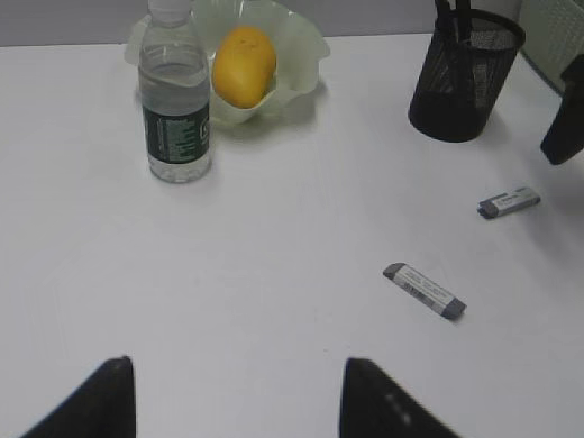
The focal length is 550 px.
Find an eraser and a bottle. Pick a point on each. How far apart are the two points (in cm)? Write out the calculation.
Eraser: pixel (440, 300), depth ≈ 41.9 cm
Bottle: pixel (173, 70), depth ≈ 43.0 cm
Difference in the image plane ≈ 26.9 cm
Depth difference = 43.0 − 41.9 = 1.1 cm
Distance = √(difference in the image plane² + depth difference²) = √(26.9² + 1.1²) = 26.9 cm
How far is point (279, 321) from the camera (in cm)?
41.2
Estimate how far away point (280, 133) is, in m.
0.573
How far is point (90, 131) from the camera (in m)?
0.569
